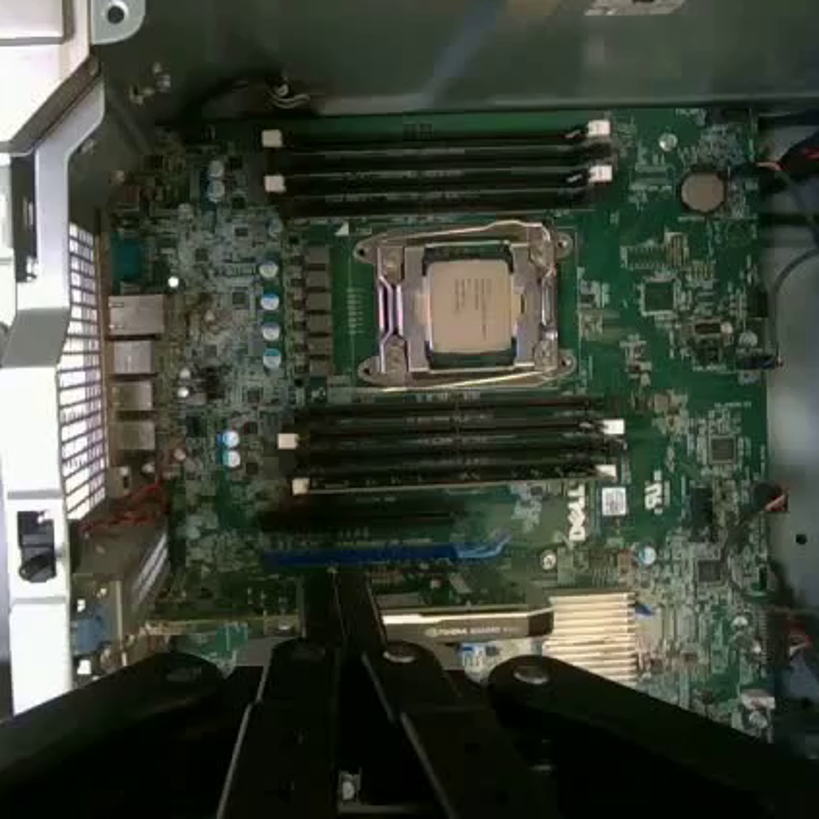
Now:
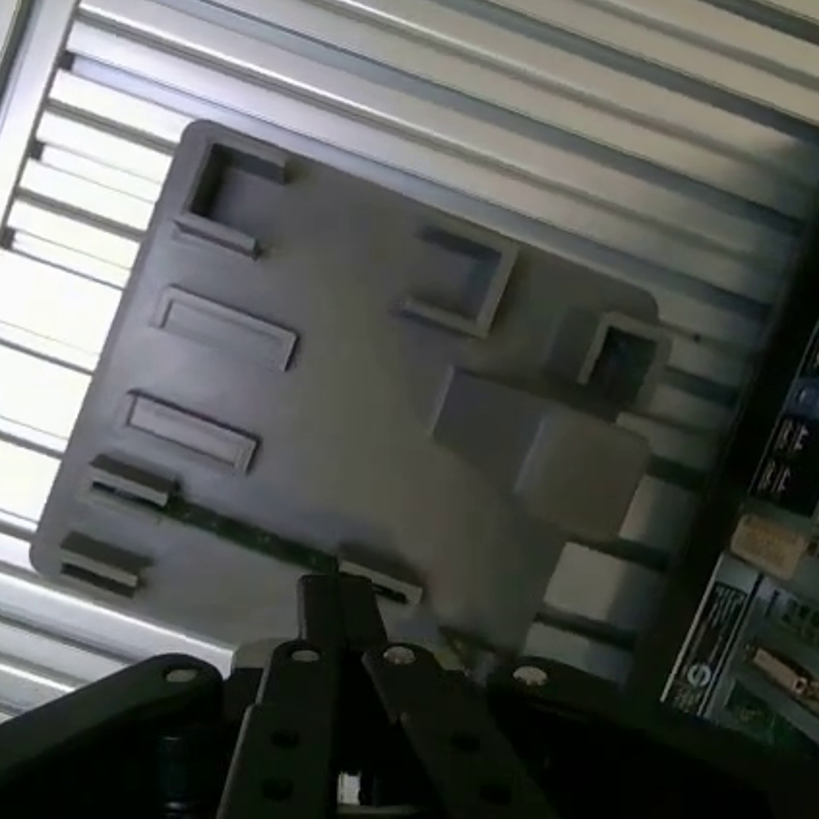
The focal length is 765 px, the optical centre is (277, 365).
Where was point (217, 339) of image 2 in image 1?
out of view
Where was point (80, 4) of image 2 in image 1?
out of view
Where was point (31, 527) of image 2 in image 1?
out of view
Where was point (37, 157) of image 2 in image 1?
out of view
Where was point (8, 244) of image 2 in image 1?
out of view
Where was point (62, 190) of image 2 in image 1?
out of view
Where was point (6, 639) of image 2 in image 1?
out of view
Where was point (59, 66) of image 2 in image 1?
out of view
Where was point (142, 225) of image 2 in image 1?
out of view
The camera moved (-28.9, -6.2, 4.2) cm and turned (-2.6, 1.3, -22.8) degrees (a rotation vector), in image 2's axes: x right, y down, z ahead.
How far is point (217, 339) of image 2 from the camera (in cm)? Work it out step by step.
In image 1: out of view, so can't triangulate
Depth ≈ 31.6 cm
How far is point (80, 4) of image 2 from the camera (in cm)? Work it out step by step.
In image 1: out of view, so can't triangulate
Depth ≈ 32.4 cm
